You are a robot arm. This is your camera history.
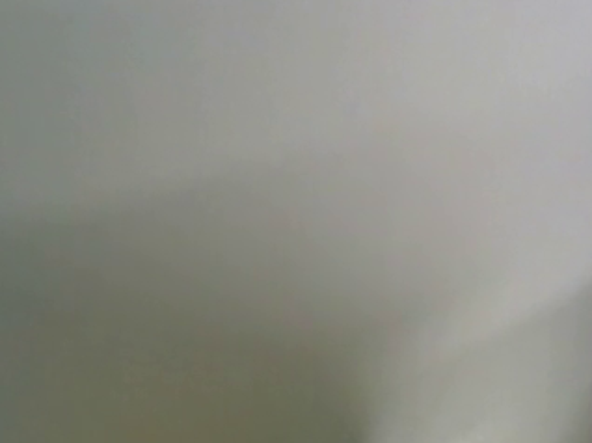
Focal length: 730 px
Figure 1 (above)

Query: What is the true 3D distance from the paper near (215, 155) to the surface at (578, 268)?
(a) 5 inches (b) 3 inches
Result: b
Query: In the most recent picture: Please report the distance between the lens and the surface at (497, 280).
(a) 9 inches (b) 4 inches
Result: b
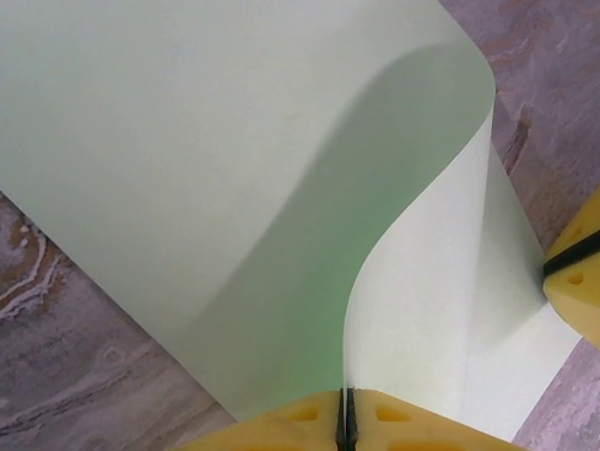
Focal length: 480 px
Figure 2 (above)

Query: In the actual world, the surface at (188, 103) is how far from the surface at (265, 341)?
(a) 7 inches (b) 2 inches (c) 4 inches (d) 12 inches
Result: b
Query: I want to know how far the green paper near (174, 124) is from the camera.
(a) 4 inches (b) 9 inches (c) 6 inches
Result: a
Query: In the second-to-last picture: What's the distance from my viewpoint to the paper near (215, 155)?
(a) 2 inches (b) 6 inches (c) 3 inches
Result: c
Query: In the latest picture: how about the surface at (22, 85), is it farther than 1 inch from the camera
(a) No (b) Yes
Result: b
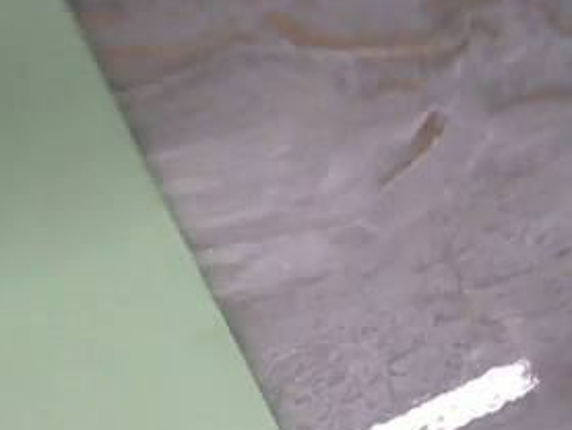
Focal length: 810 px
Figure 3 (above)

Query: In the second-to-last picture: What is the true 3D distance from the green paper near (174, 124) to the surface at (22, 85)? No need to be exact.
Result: 1 inch.
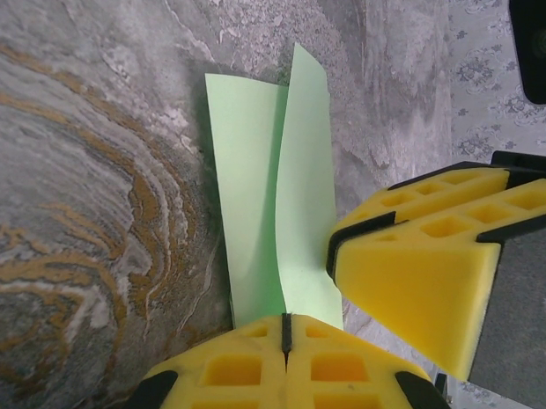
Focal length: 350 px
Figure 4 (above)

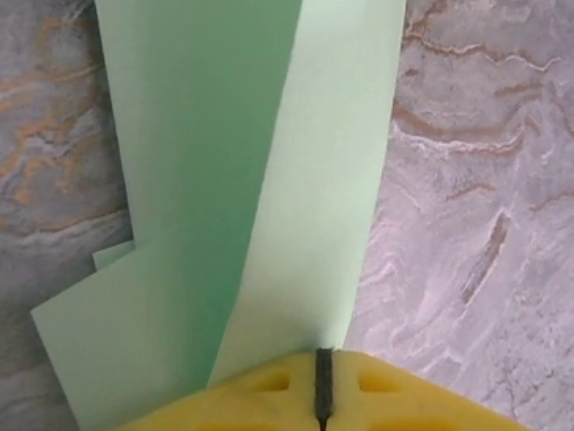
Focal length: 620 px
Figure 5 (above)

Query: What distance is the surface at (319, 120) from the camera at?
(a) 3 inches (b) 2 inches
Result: a
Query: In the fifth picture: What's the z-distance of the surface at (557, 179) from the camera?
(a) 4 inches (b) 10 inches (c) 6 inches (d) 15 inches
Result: c
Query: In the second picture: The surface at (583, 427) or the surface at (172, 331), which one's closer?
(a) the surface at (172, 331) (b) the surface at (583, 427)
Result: a
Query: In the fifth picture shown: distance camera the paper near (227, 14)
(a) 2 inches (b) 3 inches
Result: b
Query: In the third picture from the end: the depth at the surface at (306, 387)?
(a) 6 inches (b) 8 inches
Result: b
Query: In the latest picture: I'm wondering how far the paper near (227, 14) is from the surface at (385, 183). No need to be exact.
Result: 2 inches.
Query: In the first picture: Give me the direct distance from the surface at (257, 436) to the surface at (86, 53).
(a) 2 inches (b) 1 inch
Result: a
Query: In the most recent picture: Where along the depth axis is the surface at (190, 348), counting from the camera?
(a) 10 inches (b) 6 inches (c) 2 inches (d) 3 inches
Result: d
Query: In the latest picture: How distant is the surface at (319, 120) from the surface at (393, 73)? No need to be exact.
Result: 1 inch.
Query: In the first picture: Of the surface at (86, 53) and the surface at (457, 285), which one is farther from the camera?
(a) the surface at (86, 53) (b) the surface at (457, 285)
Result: b
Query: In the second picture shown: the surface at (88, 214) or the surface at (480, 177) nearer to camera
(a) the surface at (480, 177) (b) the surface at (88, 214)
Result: b
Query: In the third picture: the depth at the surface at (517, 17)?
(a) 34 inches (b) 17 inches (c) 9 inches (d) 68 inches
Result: c
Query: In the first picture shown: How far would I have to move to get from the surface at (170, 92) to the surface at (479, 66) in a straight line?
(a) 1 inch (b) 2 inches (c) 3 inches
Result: b
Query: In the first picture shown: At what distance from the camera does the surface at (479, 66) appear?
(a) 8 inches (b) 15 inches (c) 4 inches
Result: c
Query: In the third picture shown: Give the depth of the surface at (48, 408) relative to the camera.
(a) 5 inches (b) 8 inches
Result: b
